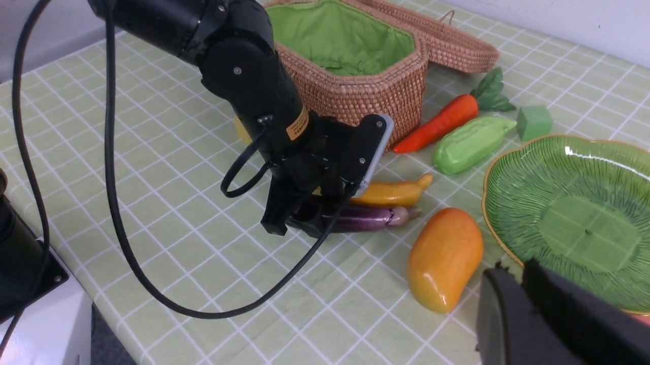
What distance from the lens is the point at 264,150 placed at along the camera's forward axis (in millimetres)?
418

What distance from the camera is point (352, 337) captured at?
17.98 inches

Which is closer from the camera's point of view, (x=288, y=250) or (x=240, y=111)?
(x=240, y=111)

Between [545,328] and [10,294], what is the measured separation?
0.553 meters

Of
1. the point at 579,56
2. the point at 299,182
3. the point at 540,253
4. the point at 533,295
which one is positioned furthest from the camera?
the point at 579,56

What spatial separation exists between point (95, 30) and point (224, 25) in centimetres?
75.9

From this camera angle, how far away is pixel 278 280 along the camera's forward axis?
1.660 feet

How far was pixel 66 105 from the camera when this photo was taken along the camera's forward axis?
2.480 feet

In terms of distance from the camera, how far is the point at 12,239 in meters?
0.473

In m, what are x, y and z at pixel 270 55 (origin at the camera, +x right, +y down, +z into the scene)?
(-0.050, -0.105, 0.356)

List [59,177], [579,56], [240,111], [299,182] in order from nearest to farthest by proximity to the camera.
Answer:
[240,111] < [299,182] < [59,177] < [579,56]

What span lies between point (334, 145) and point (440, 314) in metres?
0.202

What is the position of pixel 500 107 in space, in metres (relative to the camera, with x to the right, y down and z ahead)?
(0.239, -0.121, 0.669)

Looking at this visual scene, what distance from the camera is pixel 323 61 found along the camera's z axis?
73.6 centimetres

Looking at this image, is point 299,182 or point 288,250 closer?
point 299,182

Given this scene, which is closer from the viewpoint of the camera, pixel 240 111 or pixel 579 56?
pixel 240 111

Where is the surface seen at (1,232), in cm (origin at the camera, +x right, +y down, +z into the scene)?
(-33.0, 4.2, 45.6)

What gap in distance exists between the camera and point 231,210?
1.903 feet

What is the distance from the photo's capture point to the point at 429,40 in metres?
0.640

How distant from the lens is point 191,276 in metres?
0.516

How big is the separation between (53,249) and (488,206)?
51.7 cm

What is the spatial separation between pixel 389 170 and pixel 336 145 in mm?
193

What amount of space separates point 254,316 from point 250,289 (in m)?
0.033
